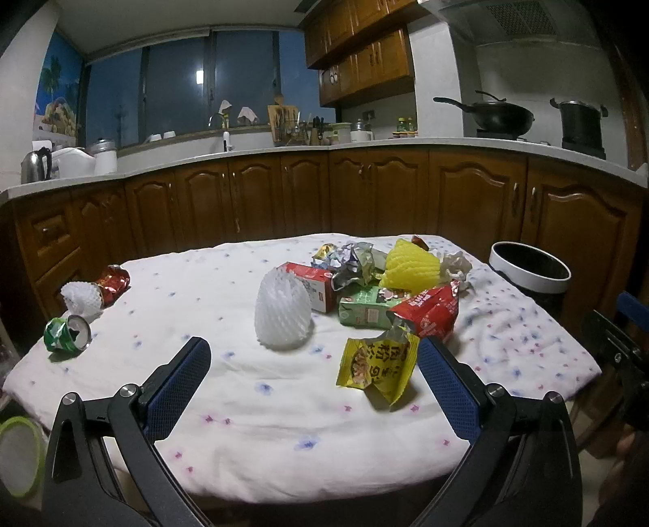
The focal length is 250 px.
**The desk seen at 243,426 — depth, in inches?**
6.7

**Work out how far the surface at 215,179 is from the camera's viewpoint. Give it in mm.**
1439

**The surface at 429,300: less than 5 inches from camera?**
No

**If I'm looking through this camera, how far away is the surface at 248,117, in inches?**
72.1

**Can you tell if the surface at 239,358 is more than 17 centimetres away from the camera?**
Yes

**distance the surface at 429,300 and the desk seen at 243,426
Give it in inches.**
8.2

